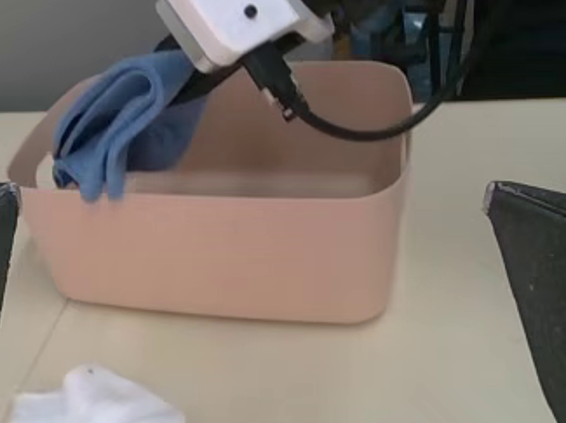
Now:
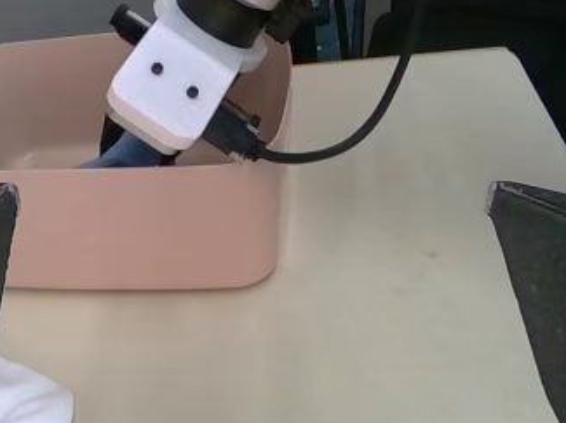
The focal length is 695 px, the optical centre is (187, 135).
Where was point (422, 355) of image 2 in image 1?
[543, 410]
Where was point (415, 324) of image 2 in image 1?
[534, 376]
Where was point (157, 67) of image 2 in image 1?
moved
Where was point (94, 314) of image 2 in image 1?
[204, 338]
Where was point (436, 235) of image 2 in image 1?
hidden
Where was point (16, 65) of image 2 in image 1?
hidden
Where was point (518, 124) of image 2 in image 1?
out of view
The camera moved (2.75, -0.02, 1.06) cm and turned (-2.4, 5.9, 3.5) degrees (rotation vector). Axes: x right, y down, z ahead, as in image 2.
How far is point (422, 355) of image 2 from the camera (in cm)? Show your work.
Match in image 1: (543, 410)
Lens distortion: too large to triangulate
Depth ≈ 33.6 cm
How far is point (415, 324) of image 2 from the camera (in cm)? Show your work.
Match in image 1: (534, 376)
Lens distortion: too large to triangulate
Depth ≈ 35.2 cm
